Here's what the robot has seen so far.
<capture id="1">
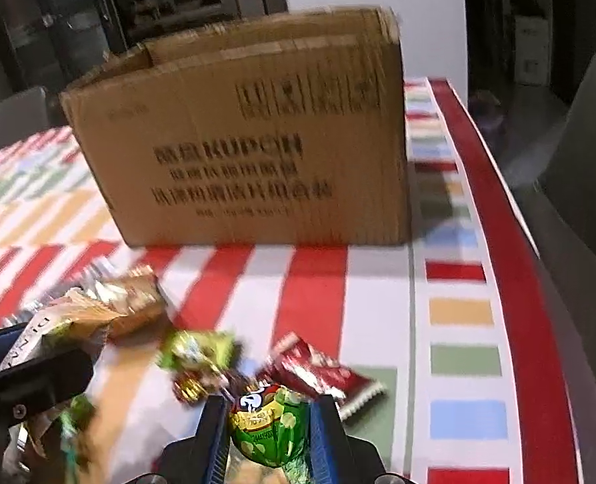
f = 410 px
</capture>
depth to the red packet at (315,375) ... 19.5 centimetres
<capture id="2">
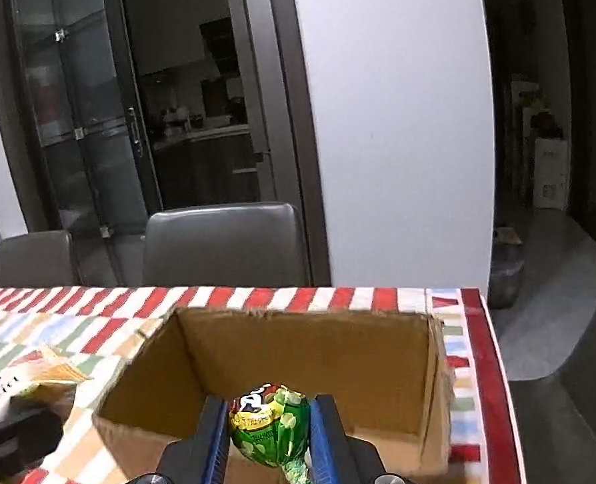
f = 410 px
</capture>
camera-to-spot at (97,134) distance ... 166.6 centimetres
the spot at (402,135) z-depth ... 127.3 centimetres
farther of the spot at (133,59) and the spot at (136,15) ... The spot at (136,15)
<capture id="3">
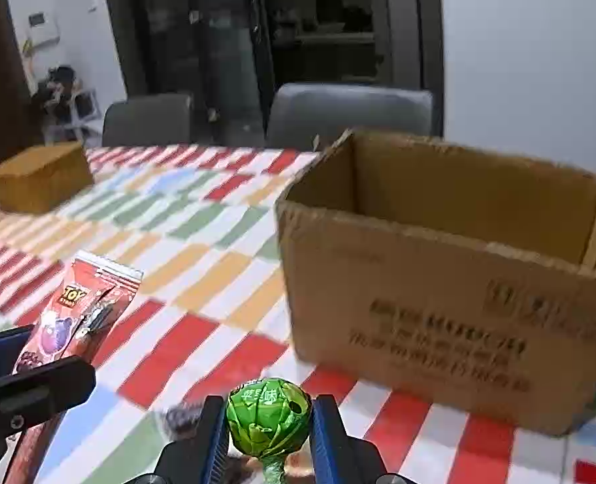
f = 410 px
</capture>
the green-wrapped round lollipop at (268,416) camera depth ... 10.2 centimetres
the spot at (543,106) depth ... 110.7 centimetres
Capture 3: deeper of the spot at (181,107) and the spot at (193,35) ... The spot at (193,35)
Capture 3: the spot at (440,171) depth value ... 33.3 centimetres
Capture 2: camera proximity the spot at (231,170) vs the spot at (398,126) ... The spot at (398,126)
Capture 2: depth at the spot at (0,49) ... 151.1 centimetres
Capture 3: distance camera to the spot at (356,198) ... 38.8 centimetres
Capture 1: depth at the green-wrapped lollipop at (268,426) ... 10.2 centimetres
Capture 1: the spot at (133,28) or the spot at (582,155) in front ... The spot at (582,155)
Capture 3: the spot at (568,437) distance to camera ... 23.6 centimetres
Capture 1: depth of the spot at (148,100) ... 24.1 centimetres
